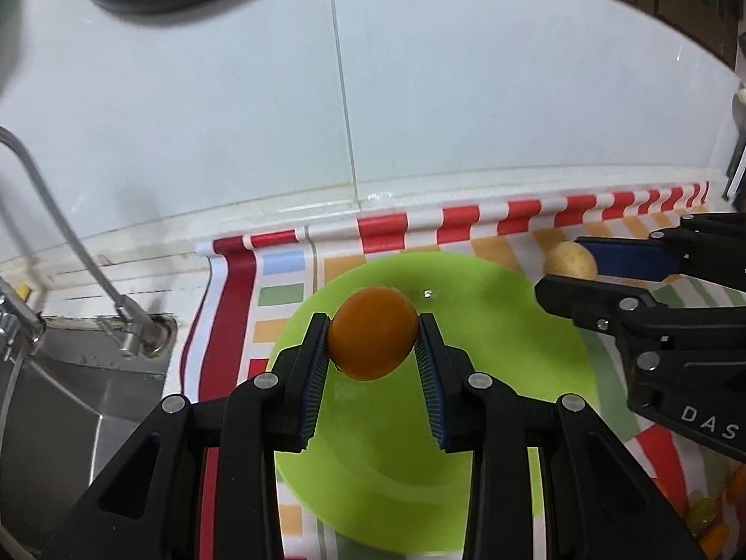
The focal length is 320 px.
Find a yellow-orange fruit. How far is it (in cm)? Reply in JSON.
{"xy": [371, 334], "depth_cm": 10.0}
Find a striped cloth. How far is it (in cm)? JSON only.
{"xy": [262, 276], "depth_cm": 28.5}
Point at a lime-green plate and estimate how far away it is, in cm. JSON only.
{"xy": [374, 473], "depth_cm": 14.9}
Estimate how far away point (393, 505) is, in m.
0.130
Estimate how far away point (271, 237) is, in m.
0.269
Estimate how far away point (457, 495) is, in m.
0.132
